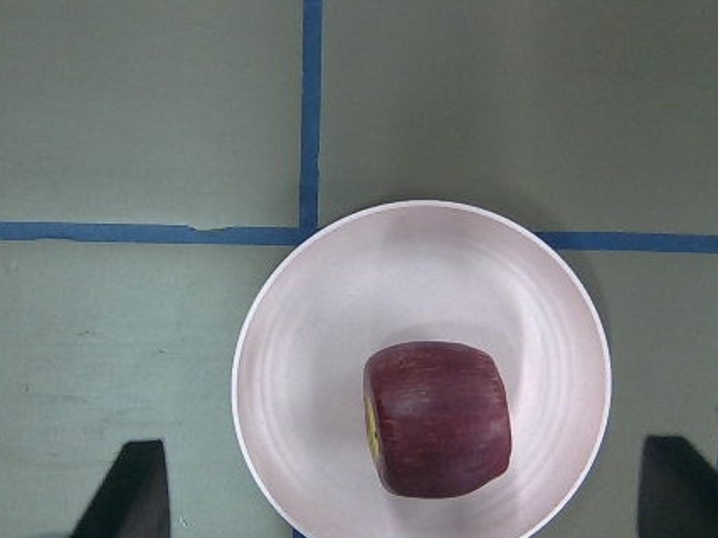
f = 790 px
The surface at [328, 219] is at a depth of 42 cm.
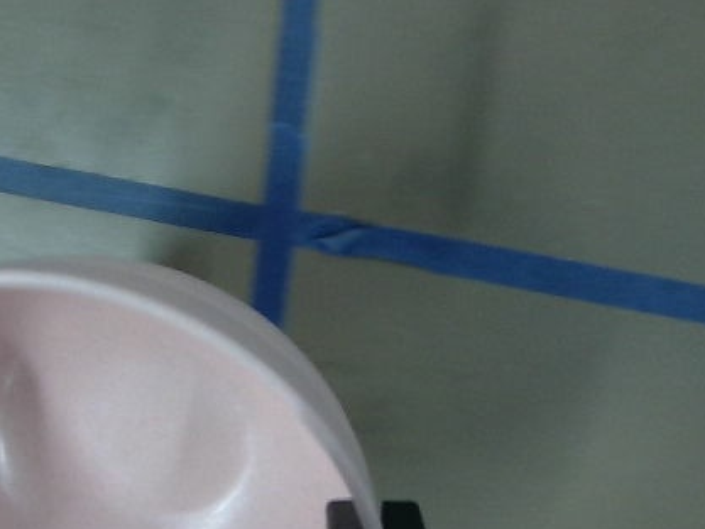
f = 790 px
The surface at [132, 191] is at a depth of 21 cm.
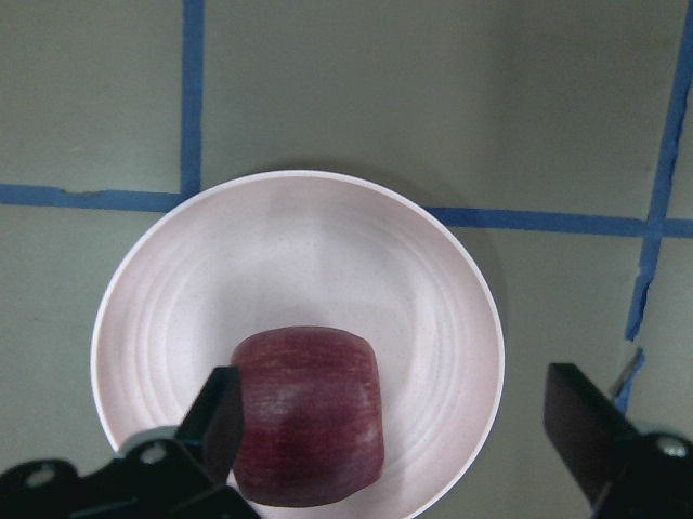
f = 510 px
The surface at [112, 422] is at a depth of 25 cm.
